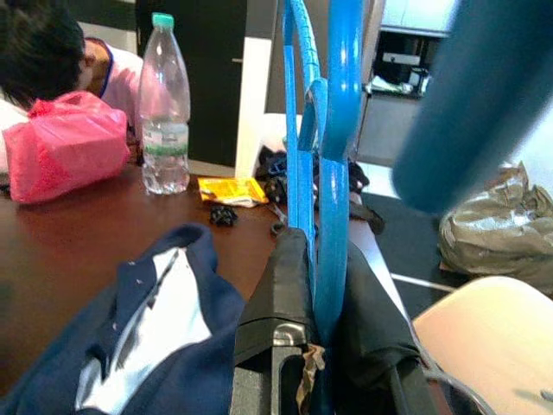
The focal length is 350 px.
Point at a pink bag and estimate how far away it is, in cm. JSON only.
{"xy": [70, 146], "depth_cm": 50.3}
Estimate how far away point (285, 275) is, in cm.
7.3
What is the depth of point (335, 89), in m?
0.06
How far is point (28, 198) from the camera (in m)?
0.49
